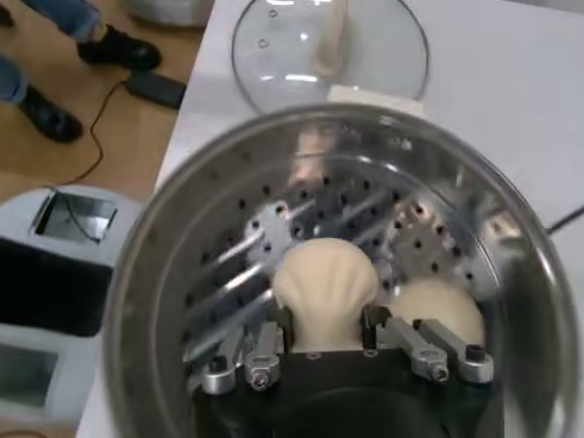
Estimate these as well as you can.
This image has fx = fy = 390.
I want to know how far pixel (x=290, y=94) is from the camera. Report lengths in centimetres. roughly 54.5 centimetres
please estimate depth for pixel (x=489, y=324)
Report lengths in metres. roughly 0.291 metres
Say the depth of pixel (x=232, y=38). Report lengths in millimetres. roughly 580 millimetres
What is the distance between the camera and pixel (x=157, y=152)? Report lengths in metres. roughly 1.389 metres
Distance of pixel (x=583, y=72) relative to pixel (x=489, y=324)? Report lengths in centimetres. roughly 47.5 centimetres
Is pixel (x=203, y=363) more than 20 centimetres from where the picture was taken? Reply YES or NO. YES
